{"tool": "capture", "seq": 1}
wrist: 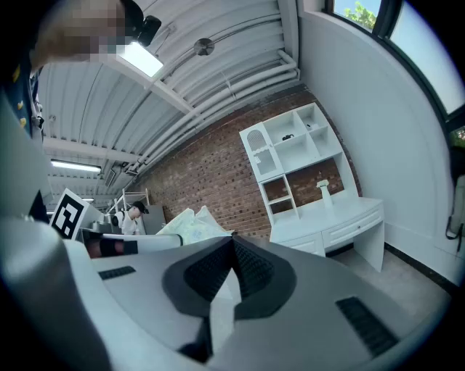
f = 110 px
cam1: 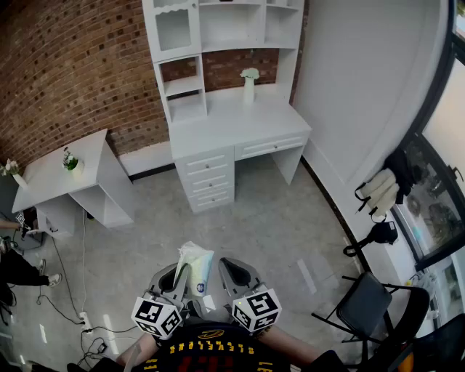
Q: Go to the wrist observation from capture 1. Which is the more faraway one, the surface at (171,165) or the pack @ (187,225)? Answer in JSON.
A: {"result": "surface at (171,165)"}
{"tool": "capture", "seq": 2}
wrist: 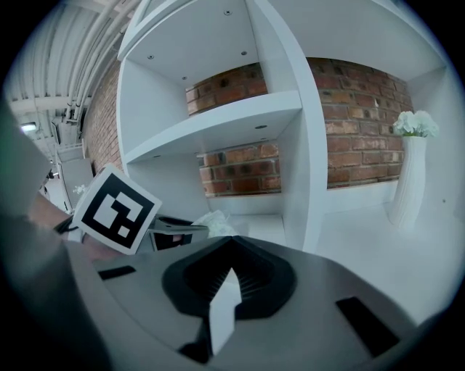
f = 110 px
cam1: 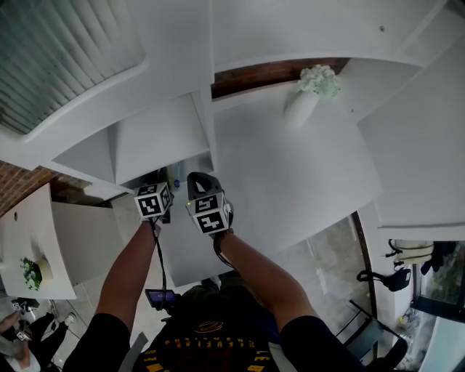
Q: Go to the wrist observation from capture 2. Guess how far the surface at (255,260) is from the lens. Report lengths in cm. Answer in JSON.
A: {"result_cm": 6.8}
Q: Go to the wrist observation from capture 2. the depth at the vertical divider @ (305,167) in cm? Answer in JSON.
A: {"result_cm": 8.4}
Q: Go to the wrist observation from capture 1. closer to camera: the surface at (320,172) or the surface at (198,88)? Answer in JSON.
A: {"result": "surface at (320,172)"}
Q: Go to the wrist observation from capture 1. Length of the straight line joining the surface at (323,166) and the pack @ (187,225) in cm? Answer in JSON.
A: {"result_cm": 161.4}
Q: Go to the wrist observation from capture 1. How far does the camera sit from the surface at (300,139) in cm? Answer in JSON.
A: {"result_cm": 110.4}
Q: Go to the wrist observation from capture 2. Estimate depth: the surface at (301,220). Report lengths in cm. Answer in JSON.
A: {"result_cm": 10.3}
